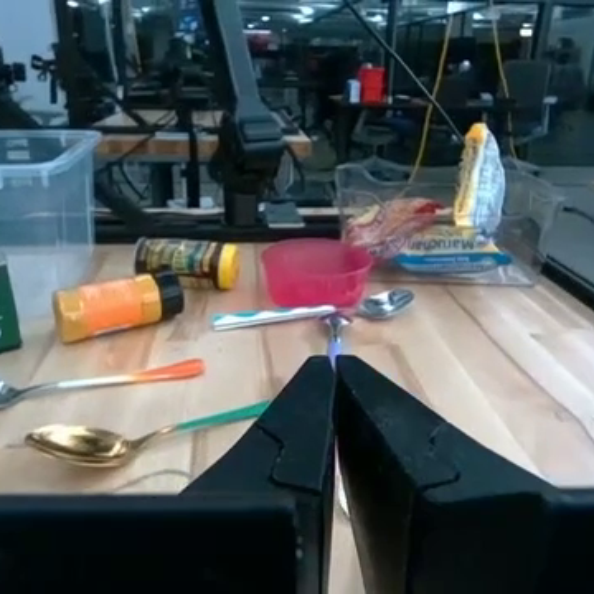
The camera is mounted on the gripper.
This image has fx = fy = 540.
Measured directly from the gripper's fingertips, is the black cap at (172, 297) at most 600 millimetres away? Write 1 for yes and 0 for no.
1
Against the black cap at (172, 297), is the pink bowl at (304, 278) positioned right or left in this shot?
Right
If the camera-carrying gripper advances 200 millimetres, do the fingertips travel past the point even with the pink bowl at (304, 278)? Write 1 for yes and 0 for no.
0
